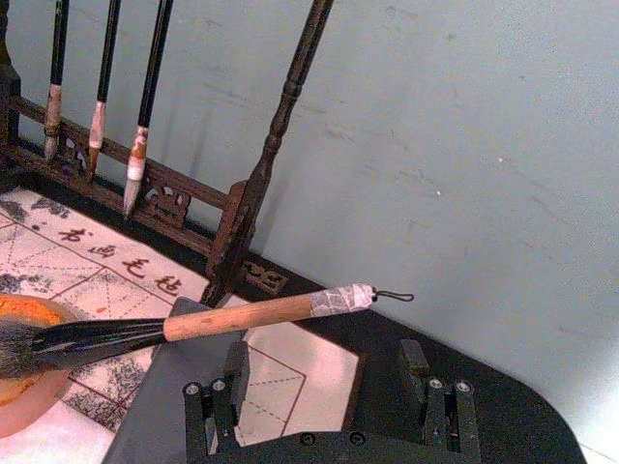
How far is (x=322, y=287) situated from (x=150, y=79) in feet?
0.926

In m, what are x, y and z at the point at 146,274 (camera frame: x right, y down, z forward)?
(-0.150, 0.039, 0.354)

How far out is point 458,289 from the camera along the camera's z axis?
1.364 feet

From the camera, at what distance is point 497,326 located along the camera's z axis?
41.9cm

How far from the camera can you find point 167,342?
0.710ft

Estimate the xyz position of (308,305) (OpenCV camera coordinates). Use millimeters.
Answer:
(0, 40, 206)

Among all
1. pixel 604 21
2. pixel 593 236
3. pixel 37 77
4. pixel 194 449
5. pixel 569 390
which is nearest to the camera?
pixel 194 449

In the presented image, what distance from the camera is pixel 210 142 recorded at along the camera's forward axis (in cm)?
43.5

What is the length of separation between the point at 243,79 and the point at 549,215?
336 millimetres

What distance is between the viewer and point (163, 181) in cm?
31.8

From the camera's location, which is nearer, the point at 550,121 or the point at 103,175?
the point at 550,121

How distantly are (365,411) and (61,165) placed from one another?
33.7cm

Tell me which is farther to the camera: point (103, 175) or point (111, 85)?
point (103, 175)

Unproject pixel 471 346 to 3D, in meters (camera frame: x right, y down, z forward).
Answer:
(0.189, 0.131, 0.435)

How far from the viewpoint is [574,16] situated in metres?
0.306

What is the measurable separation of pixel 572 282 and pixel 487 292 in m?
0.079

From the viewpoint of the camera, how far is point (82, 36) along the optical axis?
1.422 ft

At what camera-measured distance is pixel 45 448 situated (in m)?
0.205

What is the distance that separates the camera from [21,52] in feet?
1.522

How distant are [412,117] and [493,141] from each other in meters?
0.079

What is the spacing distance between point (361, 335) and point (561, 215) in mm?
228

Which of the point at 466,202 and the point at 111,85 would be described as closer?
the point at 466,202

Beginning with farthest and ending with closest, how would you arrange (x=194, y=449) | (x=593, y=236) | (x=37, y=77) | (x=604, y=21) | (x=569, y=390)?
(x=37, y=77) → (x=569, y=390) → (x=593, y=236) → (x=604, y=21) → (x=194, y=449)
